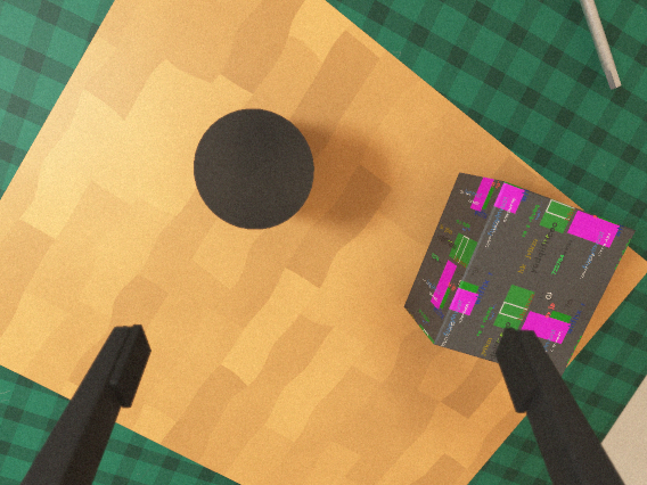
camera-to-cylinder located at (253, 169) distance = 17.4cm
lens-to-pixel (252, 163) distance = 17.3cm
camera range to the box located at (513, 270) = 21.1cm
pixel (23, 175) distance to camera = 22.2cm
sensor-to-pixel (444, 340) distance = 21.5cm
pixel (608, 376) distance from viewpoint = 29.2cm
